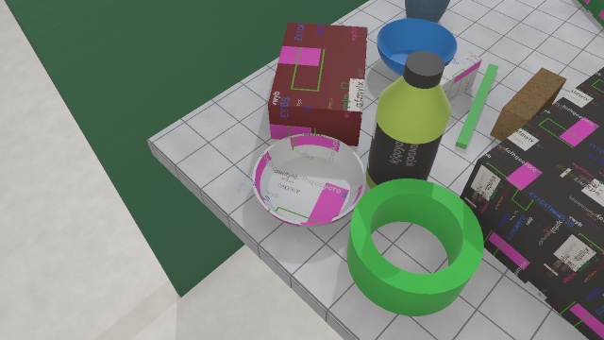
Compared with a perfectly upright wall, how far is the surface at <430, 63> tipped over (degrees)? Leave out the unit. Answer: 90
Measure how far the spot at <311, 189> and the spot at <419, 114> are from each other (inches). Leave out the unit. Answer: 5.5
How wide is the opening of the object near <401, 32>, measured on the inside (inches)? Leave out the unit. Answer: 3.7
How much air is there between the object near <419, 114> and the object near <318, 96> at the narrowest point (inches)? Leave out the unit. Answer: 0.9
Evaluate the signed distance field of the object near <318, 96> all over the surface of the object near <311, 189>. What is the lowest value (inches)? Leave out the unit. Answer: 0.3
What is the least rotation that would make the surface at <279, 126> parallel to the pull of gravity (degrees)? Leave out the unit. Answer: 0
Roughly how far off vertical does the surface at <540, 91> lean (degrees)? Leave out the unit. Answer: 90
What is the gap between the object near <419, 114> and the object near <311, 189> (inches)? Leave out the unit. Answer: 0.2
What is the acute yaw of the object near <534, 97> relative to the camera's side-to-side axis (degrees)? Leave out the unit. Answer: 46
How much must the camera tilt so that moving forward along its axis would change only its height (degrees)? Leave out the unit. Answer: 38
